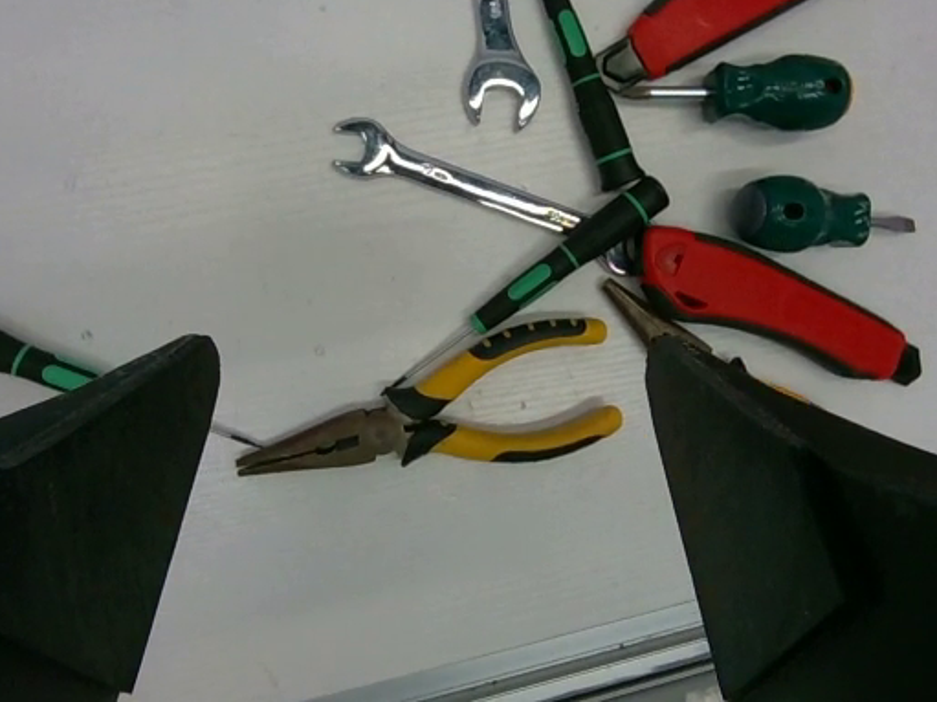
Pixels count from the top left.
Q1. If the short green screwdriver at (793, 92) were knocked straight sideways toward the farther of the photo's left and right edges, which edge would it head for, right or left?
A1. Left.

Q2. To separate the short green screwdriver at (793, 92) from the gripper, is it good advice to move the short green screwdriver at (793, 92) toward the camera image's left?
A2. No.

